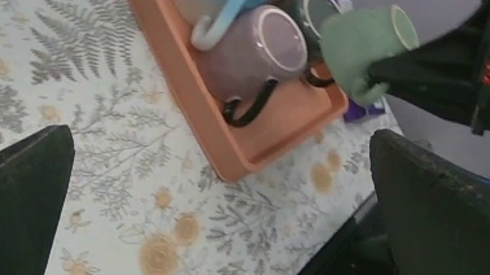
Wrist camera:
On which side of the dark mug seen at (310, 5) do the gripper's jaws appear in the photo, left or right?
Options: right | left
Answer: left
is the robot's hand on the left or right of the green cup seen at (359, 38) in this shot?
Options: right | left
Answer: left
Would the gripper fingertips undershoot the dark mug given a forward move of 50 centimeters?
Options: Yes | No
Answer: No
